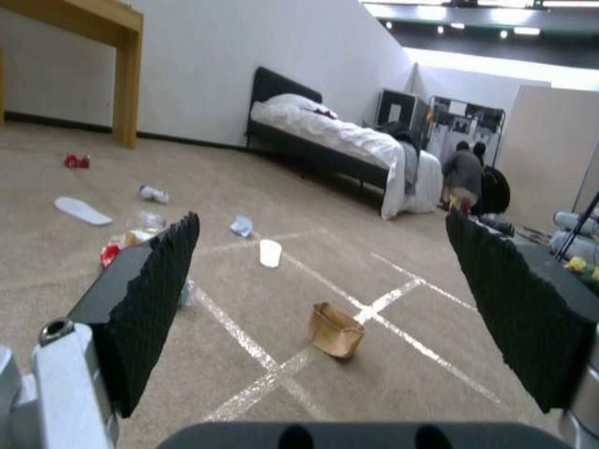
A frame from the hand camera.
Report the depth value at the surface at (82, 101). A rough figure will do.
Approx. 8 ft.

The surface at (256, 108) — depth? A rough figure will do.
Approx. 13 ft.

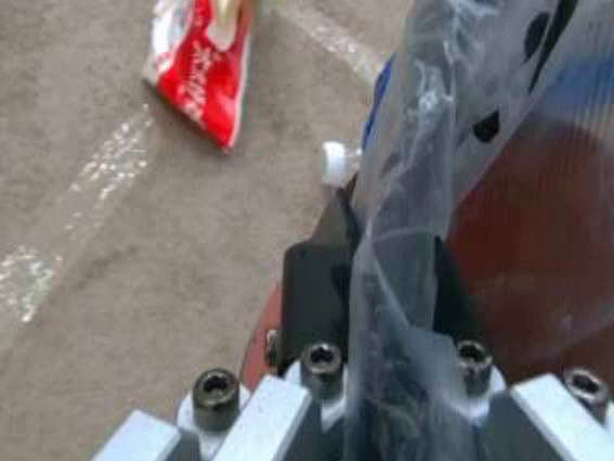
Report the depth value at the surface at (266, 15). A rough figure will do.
Approx. 2 ft.

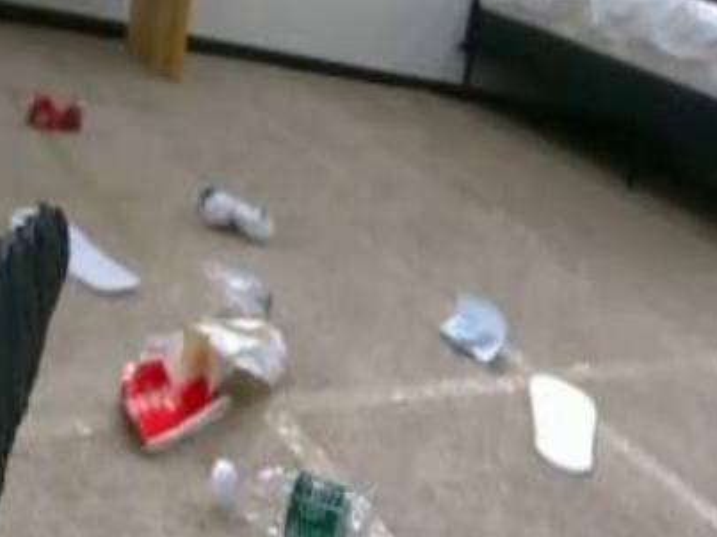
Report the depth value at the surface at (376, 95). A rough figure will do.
Approx. 11 ft.

